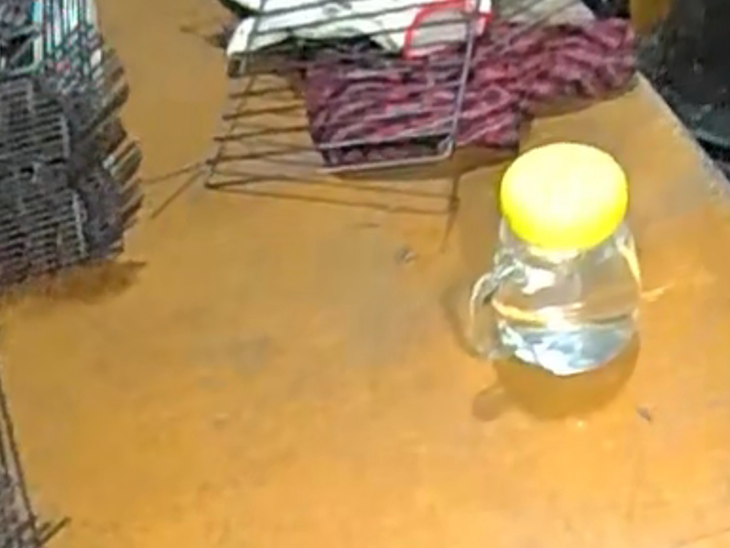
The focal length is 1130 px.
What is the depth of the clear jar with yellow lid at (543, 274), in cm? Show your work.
Opposite edges: (556, 142), (557, 377)
True size ≈ 12.7 cm
Apparent size = sqrt((557 - 556)^2 + (377 - 142)^2) = 235 px
Depth = focal length * true size / apparent size = 1130 * 12.7 / 235 = 61.1 cm
